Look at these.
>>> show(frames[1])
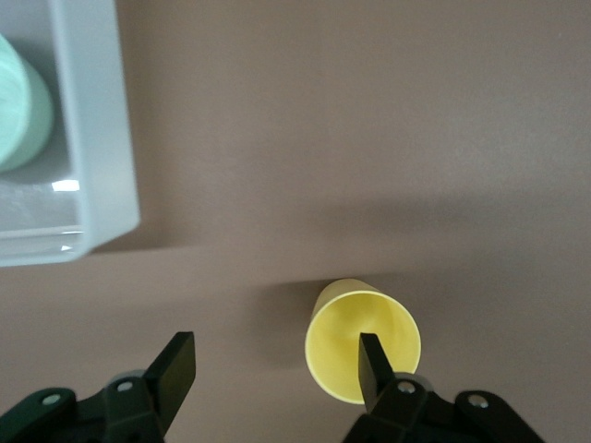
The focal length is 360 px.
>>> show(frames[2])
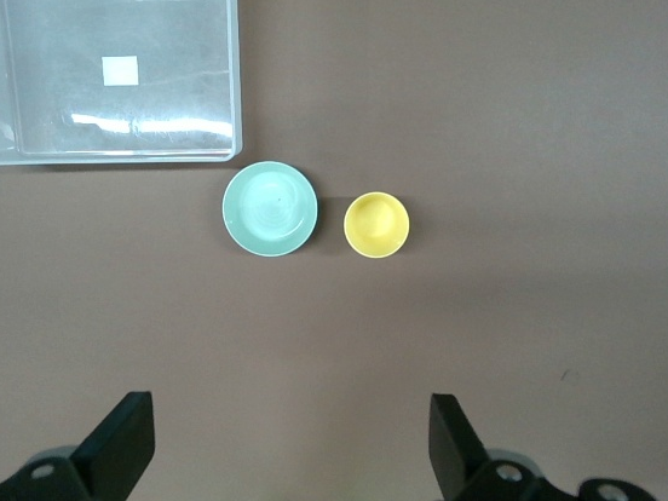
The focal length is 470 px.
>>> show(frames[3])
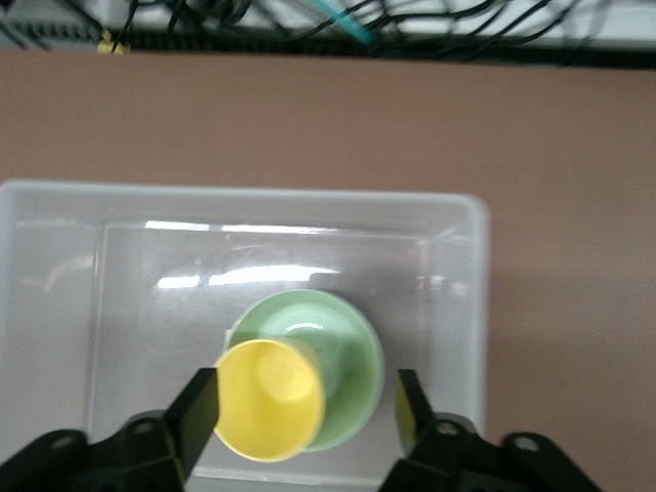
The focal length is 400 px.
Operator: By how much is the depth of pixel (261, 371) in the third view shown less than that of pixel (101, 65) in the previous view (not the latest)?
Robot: 0.262m
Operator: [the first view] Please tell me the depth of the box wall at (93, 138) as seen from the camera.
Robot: roughly 0.228m
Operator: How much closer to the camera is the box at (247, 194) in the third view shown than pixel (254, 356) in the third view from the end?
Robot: 0.052m
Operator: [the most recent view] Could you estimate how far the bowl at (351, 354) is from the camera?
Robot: roughly 0.340m
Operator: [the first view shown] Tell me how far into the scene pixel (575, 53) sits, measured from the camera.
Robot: roughly 0.304m
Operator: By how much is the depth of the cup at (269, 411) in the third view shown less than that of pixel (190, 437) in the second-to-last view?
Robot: 0.373m
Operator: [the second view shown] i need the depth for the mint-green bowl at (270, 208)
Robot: roughly 0.630m
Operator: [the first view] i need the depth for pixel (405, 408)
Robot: roughly 0.100m
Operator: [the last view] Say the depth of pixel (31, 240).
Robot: roughly 0.291m
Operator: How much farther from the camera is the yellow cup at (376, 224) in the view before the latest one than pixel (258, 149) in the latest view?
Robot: 0.229m
